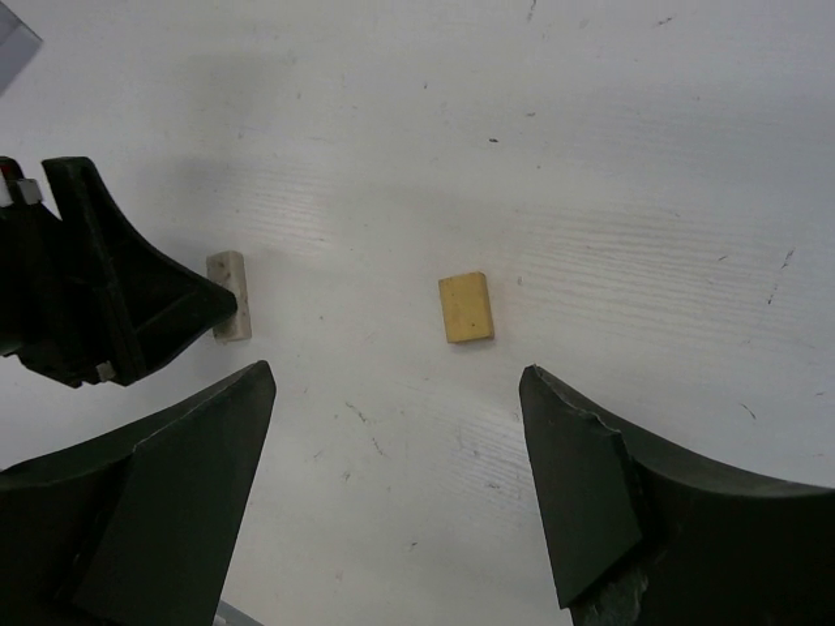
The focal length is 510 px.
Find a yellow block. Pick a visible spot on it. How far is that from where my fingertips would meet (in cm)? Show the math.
Where the fingertips would meet: pixel (396, 377), depth ≈ 14.9 cm
Yellow block: pixel (466, 307), depth ≈ 25.1 cm
Ahead = object depth - fingertip depth = 25.1 - 14.9 = 10.2 cm
Right of the fingertips ≈ 3.0 cm
Down from the fingertips ≈ -2.3 cm
Straight-line distance = √(ahead² + right² + down²) = √(10.2² + 3.0² + (-2.3)²) = 10.9 cm
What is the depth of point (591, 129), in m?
0.241
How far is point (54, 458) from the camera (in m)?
0.080
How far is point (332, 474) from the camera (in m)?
0.287
